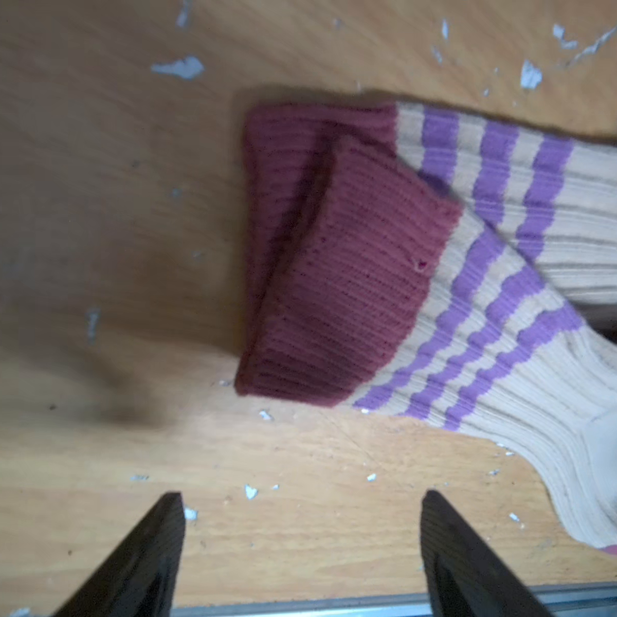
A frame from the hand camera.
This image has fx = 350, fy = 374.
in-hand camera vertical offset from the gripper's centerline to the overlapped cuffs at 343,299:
Up by 1.8 in.
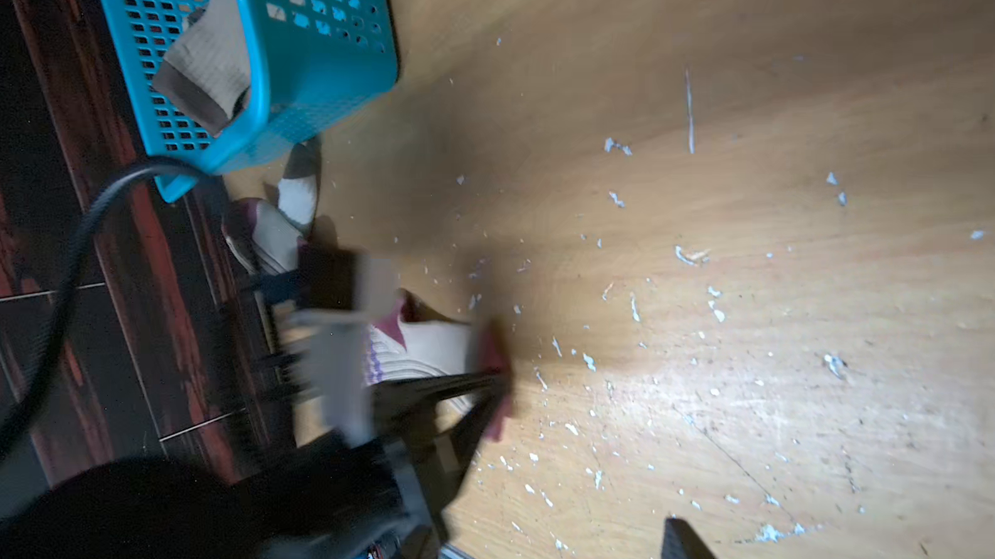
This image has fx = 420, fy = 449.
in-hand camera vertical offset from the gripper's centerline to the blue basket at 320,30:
Up by 4.4 in.
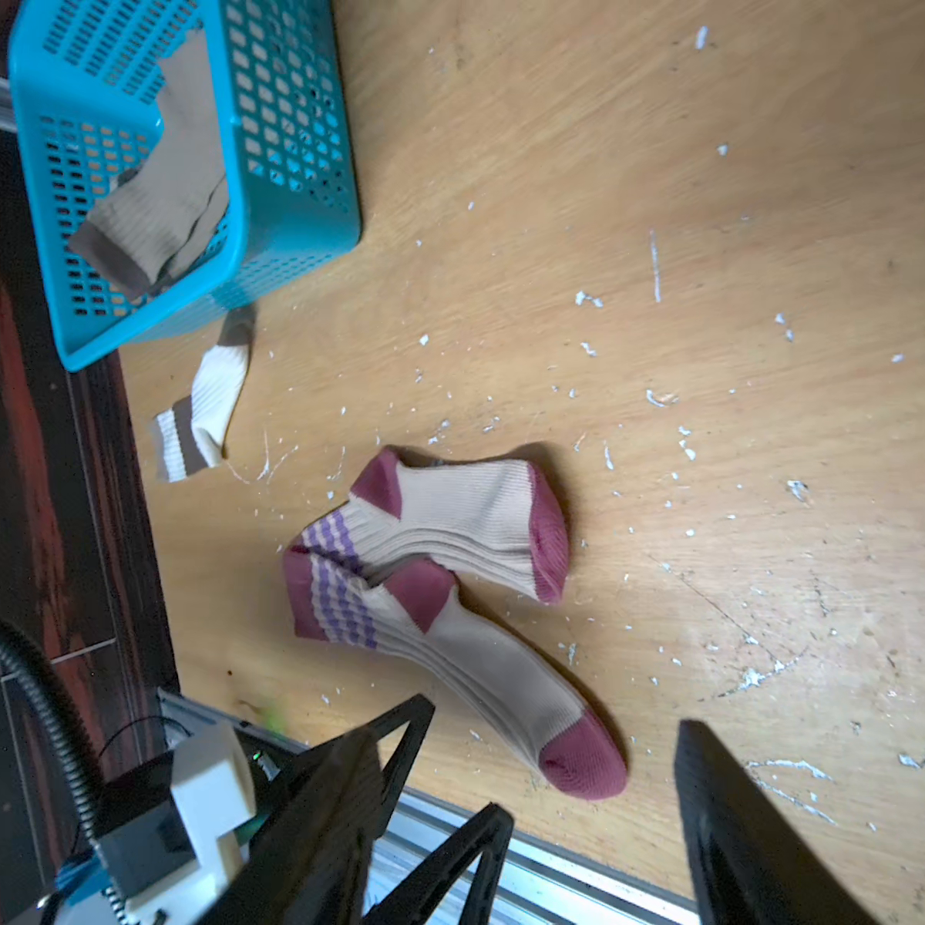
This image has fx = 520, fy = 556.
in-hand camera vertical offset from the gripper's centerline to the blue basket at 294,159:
Up by 3.9 in.
